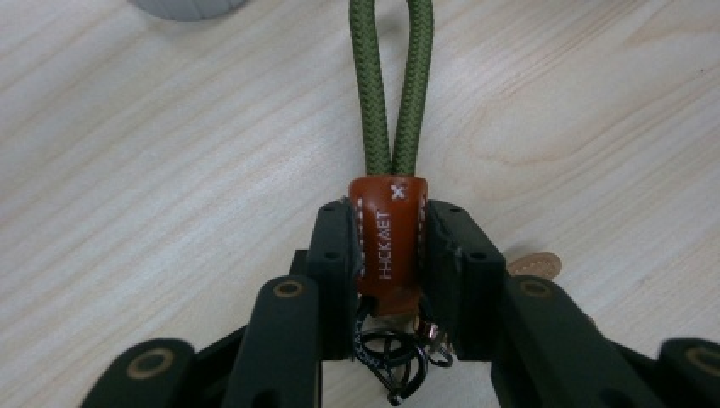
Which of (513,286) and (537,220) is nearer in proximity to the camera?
(513,286)

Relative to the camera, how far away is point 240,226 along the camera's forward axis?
4.81 inches

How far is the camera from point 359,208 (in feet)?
0.296

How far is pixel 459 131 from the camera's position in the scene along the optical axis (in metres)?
0.128

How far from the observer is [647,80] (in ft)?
0.434

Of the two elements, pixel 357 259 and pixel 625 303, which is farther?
pixel 625 303

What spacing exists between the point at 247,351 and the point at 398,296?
0.147 feet

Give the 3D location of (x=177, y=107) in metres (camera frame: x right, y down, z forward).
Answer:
(-0.062, -0.032, 0.124)

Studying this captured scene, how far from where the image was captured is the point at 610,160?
13.0cm

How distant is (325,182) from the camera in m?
0.124

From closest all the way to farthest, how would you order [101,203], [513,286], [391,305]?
[513,286], [391,305], [101,203]

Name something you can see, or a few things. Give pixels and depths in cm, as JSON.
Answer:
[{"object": "wooden bench", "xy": [155, 153], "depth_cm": 12.2}]

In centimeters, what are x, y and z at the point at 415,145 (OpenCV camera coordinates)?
(1.4, -1.5, 9.4)

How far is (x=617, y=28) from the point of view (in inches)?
5.24

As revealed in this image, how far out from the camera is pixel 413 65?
94 millimetres

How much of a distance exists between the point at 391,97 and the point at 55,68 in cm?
11.3

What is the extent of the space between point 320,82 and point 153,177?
6.4 centimetres

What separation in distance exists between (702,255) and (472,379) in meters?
0.093
